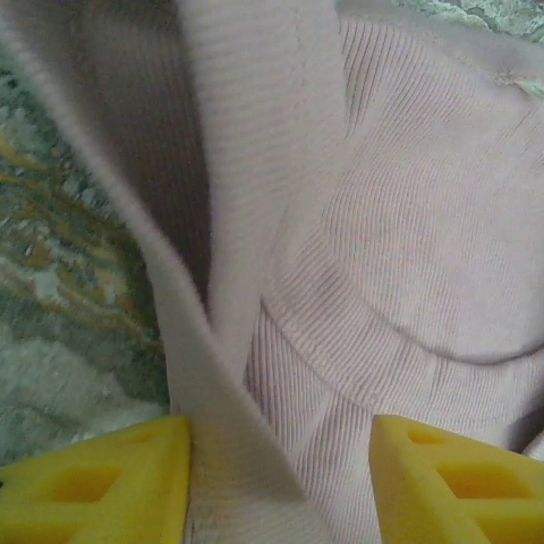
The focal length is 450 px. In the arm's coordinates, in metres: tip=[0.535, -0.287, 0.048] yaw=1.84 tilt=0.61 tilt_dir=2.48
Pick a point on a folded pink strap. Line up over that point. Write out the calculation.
Folded pink strap: at (235, 340)
Going straight down, the gripper lands at: (277, 437)
Gap right in the image ≈ -0.004 m
Gap up in the image ≈ 0.019 m
Image right, in the arm's axes = (cos(yaw), sin(yaw)) = (cos(1.84), sin(1.84)) = (-0.266, 0.964)
Image up, in the arm's axes = (-sin(yaw), cos(yaw)) = (-0.964, -0.266)
Move = gap right × image right + gap up × image up = -0.004 × (-0.266, 0.964) + 0.019 × (-0.964, -0.266) = (-0.017, -0.009) m
Target = tip + move = (0.535, -0.287) + (-0.017, -0.009) = (0.518, -0.296) m
Distance to move = √((-0.017)² + (-0.009)²) = 0.019 m
Lined up before moving (within 0.02 m)? 0.019 < 0.02, so yes
